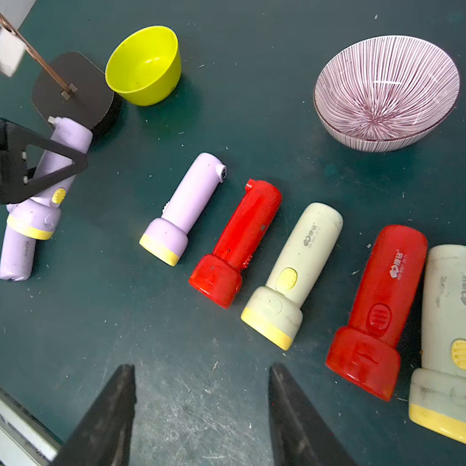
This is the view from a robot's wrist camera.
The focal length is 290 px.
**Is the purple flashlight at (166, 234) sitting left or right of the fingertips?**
left

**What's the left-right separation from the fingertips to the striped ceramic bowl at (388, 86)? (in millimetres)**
right 196 millimetres

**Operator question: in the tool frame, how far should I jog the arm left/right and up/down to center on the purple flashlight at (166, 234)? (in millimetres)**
left 32 millimetres, then down 64 millimetres

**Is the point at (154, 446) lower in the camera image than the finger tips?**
yes

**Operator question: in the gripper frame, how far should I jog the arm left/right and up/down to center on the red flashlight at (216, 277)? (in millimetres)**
right 17 millimetres, then down 77 millimetres

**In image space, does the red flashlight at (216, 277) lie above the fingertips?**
yes

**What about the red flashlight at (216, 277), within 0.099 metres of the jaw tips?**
no

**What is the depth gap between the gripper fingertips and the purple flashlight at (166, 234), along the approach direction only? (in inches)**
7.7 inches

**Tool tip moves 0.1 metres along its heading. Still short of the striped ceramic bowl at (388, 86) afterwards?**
yes

